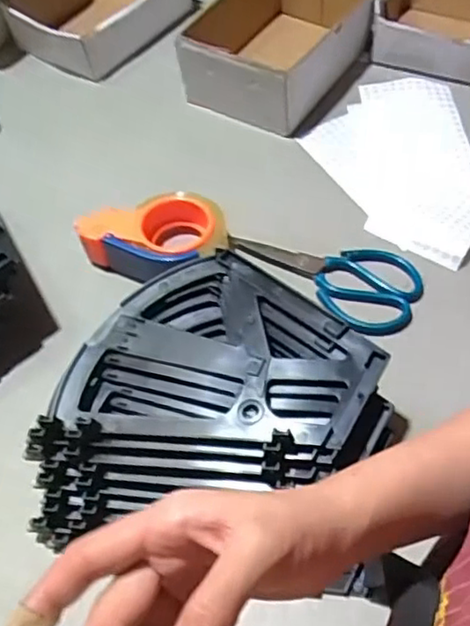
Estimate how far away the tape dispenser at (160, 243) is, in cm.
67.8
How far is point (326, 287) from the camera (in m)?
0.668
